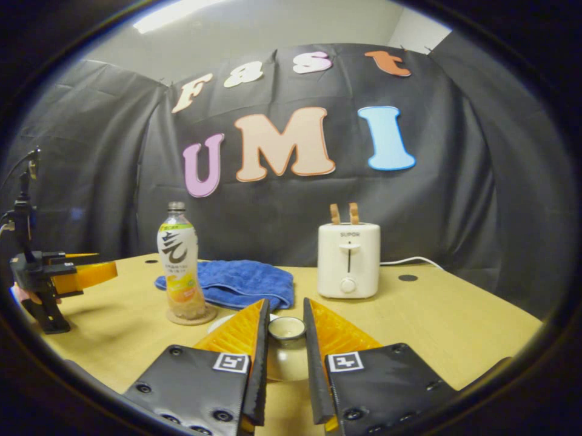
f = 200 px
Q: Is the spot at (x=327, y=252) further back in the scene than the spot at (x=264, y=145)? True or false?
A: False
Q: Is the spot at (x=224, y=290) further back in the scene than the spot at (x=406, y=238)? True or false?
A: False
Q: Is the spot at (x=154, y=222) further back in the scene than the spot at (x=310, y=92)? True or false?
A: True
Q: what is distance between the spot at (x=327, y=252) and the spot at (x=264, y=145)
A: Best guess: 559 millimeters.
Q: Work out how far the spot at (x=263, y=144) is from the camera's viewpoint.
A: It's roughly 728 millimeters from the lens.
